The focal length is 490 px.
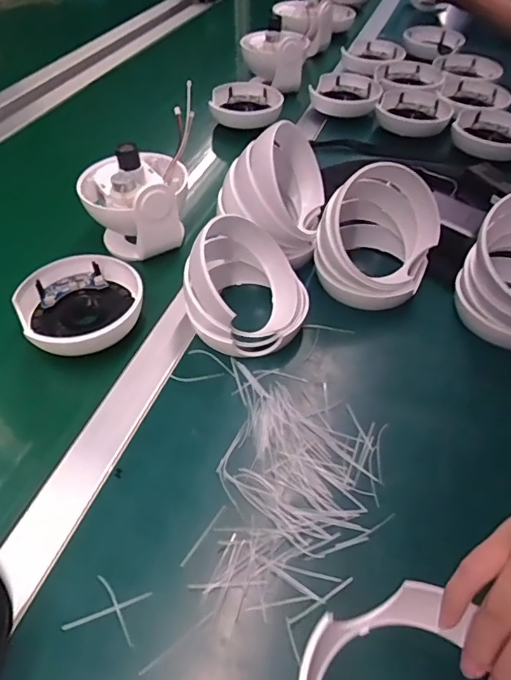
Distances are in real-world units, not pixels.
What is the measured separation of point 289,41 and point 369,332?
578mm

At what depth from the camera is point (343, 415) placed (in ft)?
1.388

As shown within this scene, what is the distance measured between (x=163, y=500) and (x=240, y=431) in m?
0.081

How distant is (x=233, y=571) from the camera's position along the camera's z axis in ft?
1.109

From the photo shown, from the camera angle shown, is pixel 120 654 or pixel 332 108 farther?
pixel 332 108

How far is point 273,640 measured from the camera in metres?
0.311

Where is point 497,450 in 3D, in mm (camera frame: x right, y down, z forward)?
(196, 89, 401)

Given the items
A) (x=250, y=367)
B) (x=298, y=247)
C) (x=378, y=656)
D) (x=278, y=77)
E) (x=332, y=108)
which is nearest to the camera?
(x=378, y=656)

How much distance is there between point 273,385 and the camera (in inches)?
17.43

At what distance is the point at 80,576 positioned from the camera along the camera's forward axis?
33.1 cm

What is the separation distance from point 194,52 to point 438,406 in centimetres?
123.9

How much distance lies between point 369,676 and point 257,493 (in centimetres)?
13.2

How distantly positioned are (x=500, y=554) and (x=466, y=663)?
2.31 inches

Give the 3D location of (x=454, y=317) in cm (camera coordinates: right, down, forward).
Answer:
(20.4, -2.3, 50.4)

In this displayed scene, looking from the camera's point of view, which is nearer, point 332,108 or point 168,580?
point 168,580

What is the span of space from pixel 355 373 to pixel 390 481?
104 millimetres

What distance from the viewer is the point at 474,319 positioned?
0.485 metres

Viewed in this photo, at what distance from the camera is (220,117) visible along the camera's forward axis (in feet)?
2.501

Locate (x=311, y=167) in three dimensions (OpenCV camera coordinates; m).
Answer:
(0.064, -0.196, 0.556)

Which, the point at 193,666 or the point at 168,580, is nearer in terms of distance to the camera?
the point at 193,666

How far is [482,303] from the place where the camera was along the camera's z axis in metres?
0.467

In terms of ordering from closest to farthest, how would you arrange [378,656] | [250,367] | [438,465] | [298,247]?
[378,656] < [438,465] < [250,367] < [298,247]

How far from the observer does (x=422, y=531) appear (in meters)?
0.356
